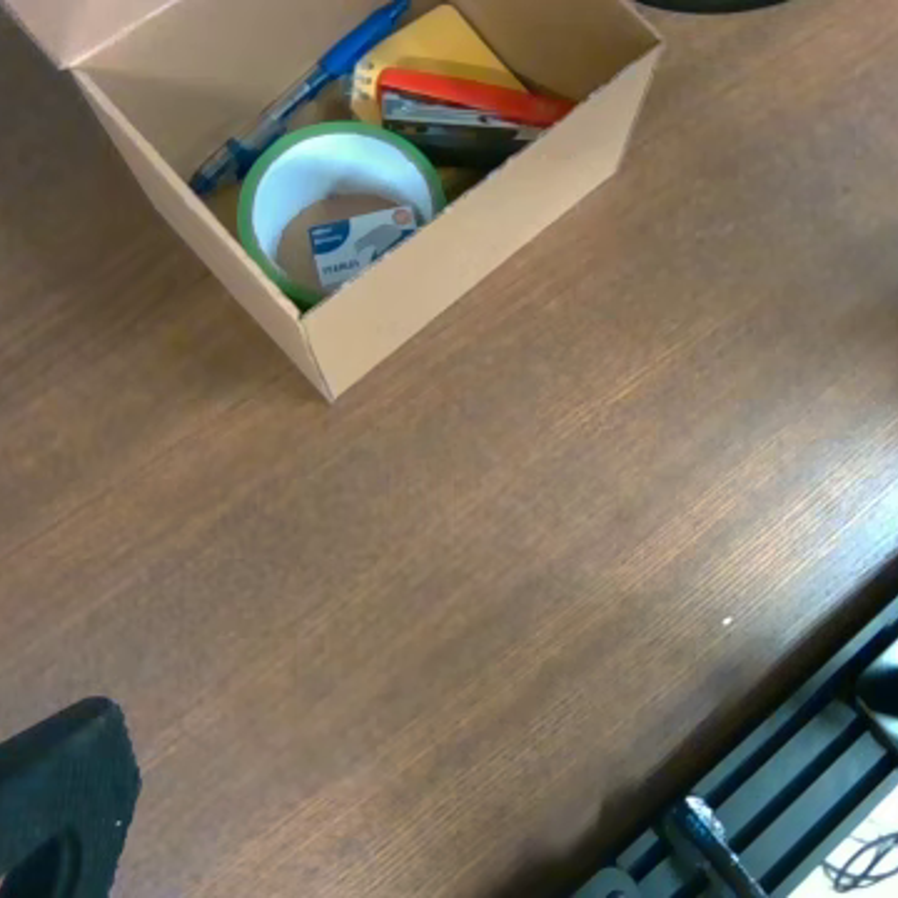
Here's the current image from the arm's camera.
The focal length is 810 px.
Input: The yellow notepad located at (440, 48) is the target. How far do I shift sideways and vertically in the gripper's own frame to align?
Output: 5.0 centimetres to the left, then 7.5 centimetres up
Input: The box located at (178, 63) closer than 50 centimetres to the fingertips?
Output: yes
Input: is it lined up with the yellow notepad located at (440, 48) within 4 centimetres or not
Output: no
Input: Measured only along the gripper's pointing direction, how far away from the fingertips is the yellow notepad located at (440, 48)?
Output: about 39.0 centimetres
